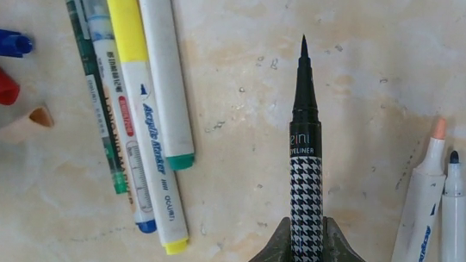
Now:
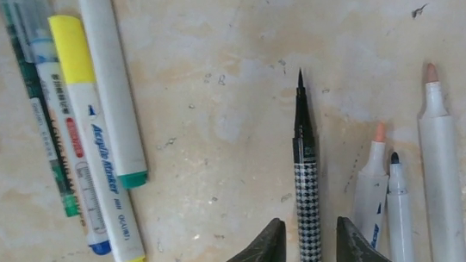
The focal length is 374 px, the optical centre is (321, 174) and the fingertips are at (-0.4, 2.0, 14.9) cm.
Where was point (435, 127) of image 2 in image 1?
out of view
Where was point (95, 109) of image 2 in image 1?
[146, 89]
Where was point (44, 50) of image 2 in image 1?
[101, 27]
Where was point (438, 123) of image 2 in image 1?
out of view
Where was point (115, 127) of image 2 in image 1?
[165, 108]
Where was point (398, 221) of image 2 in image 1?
[452, 225]
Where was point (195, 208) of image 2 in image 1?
[239, 194]
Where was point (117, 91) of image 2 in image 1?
[169, 70]
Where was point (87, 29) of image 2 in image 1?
[142, 7]
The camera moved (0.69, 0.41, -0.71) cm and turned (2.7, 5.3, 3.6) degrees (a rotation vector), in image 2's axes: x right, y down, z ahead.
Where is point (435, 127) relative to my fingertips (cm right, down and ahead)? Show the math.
In image 1: out of view, so can't triangulate
Estimated depth ≈ 14.0 cm
Right of the camera = (x − centre x) × depth ÷ focal length = (435 − 321) × 14.0 ÷ 374 = 4.3 cm
Down from the camera = (y − centre y) × depth ÷ focal length = (127 − 174) × 14.0 ÷ 374 = -1.8 cm
From the fingertips = (right, down, depth) − fingertips = (4.3, -1.8, 14.0) − (-0.4, 2.0, 14.9) = (4.7, -3.8, -0.9) cm
Would the fingertips close on that exact spot? no
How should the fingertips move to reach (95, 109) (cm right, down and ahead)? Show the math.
In image 1: (146, 89)
Lens distortion: small
Corrected for the turn = (146, 89) rotated by (-2.7, -5.3, -3.6) degrees = (99, 116)
Parallax in y = 116 − 109 = 7 px, too small to triangulate
Estimated depth ≈ 17.0 cm
Right of the camera = (x − centre x) × depth ÷ focal length = (95 − 321) × 17.0 ÷ 374 = -10.3 cm
Down from the camera = (y − centre y) × depth ÷ focal length = (109 − 174) × 17.0 ÷ 374 = -3.0 cm
From the fingertips = (right, down, depth) − fingertips = (-10.3, -3.0, 17.0) − (-0.4, 2.0, 14.9) = (-9.9, -5.0, 2.1) cm
Would the fingertips close on that exact spot? no
